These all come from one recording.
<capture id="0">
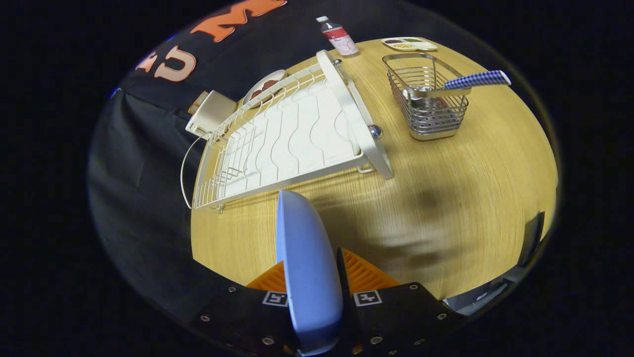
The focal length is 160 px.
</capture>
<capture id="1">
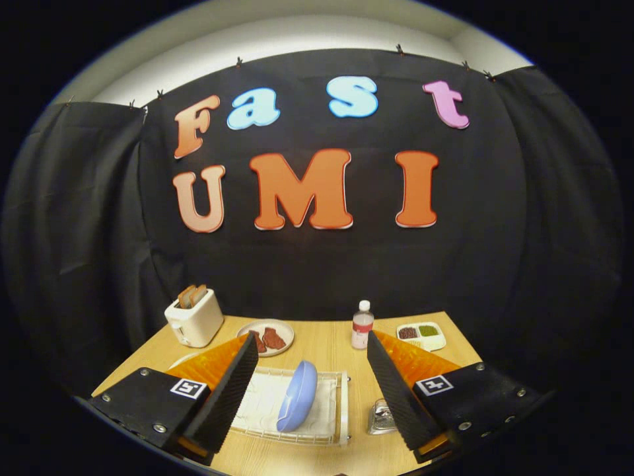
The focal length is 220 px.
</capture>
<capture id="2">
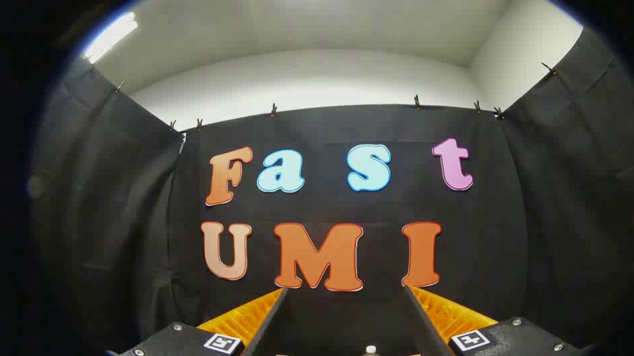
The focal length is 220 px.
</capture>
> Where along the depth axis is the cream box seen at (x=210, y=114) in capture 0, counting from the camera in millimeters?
415 mm
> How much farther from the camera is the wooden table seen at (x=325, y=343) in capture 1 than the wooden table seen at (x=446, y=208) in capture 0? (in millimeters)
451 mm
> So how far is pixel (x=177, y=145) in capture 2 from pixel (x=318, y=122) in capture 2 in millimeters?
915 mm
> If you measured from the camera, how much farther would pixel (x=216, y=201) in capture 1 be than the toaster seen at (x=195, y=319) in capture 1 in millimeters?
240 mm
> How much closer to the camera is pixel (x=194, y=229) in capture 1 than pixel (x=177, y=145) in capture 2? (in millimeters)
377 mm
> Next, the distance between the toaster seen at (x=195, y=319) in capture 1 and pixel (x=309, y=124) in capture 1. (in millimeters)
813 mm
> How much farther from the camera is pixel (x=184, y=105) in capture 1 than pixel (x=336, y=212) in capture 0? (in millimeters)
496 mm
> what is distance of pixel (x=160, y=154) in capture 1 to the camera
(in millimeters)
764 mm
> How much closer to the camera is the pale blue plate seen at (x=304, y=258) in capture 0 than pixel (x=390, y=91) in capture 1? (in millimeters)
500 mm
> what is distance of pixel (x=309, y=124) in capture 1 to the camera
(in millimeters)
654 mm
